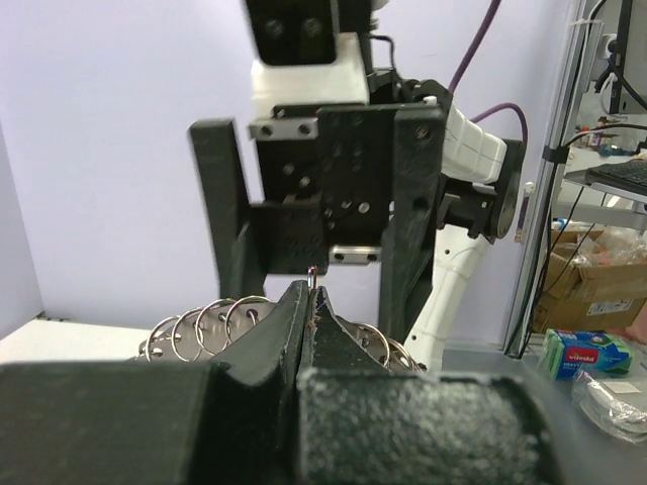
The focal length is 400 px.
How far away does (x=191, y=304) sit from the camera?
0.873 m

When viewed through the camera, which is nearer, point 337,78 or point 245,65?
point 337,78

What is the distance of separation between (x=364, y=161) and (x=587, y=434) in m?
0.656

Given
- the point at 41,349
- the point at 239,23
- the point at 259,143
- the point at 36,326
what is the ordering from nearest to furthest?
1. the point at 259,143
2. the point at 239,23
3. the point at 41,349
4. the point at 36,326

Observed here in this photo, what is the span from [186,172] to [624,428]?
84.3 centimetres

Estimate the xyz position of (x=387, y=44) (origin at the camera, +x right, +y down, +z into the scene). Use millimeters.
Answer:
(112, -341, 666)

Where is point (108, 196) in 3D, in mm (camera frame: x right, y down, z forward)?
(-436, -103, 808)

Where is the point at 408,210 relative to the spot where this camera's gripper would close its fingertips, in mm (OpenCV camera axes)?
(46, -34, 36)

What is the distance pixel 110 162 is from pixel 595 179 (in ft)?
2.757

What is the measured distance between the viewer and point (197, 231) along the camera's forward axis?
0.814 metres

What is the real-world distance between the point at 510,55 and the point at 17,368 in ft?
2.561

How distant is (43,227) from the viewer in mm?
848

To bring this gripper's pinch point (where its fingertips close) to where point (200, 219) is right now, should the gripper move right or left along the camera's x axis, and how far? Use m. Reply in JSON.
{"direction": "left", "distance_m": 0.239}

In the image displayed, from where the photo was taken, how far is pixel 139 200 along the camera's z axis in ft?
2.640

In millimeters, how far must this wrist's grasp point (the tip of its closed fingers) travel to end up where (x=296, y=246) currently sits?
77

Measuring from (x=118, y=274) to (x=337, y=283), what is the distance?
1.572 feet

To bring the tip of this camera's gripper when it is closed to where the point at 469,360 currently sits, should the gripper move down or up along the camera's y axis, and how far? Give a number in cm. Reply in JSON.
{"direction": "down", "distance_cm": 20.6}

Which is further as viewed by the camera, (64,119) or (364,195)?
(64,119)

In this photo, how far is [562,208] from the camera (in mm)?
704

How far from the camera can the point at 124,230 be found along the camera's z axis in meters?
0.831

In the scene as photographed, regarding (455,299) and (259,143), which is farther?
(455,299)

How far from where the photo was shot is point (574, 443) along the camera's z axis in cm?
59.1

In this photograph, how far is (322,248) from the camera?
0.222 metres

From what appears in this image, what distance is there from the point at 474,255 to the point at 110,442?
0.511m

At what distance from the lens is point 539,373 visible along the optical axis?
74.6 cm

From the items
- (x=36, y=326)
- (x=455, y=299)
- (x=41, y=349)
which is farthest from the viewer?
(x=36, y=326)

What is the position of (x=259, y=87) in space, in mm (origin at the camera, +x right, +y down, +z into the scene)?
(-31, -79, 195)
